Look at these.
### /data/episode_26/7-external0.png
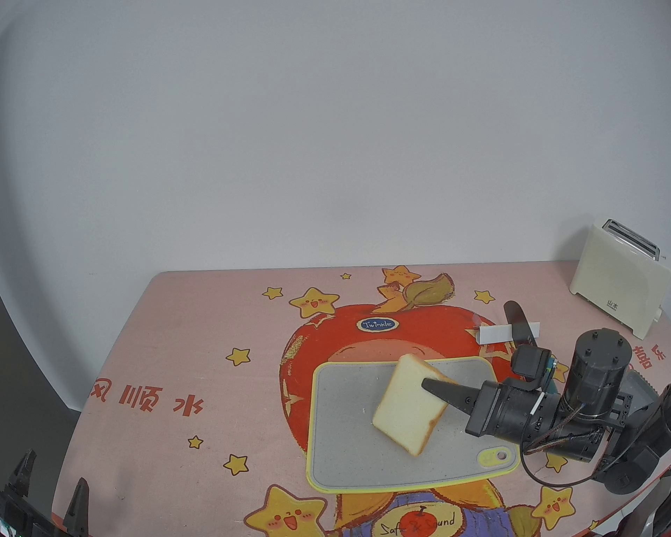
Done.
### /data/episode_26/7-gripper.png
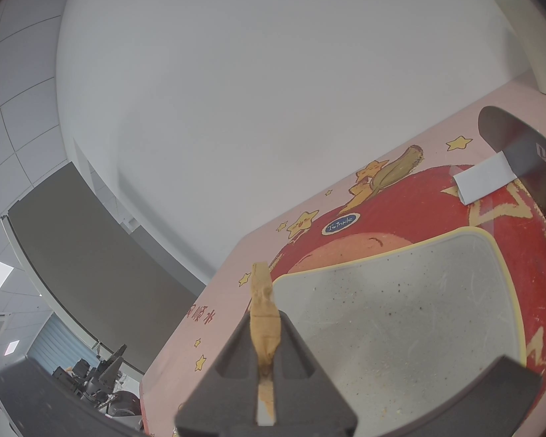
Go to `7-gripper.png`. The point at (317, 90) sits 11.5 inches from the camera.
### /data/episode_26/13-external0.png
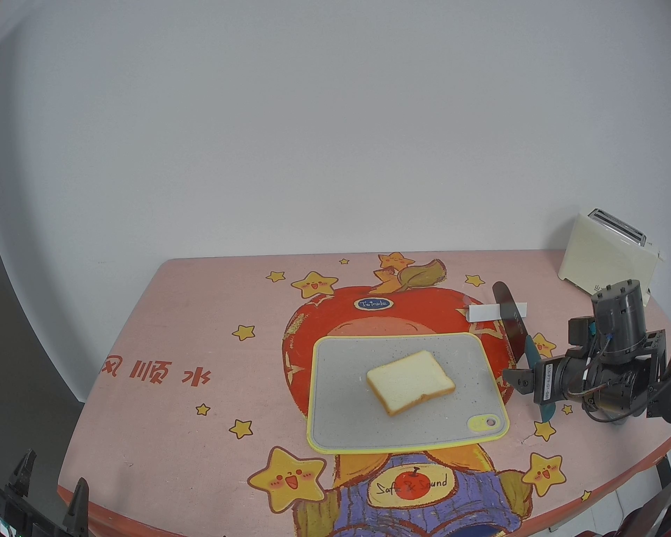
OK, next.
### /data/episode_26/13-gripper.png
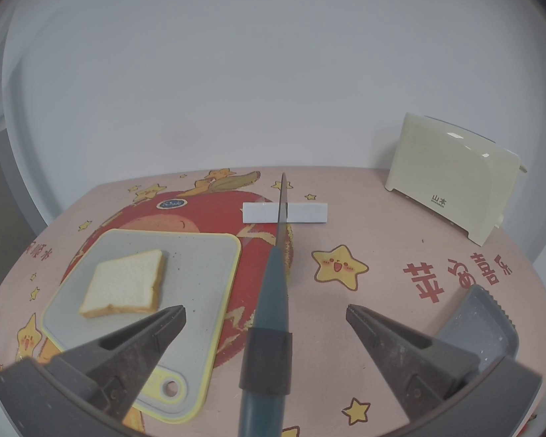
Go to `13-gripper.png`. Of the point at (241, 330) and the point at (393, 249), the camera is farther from the point at (393, 249).
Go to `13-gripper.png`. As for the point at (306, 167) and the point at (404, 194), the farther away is the point at (306, 167).
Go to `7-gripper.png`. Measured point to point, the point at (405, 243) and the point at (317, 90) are 12.5 inches apart.
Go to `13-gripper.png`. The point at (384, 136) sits 14.7 inches from the camera.
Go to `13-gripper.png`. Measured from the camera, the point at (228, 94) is 13.0 inches away.
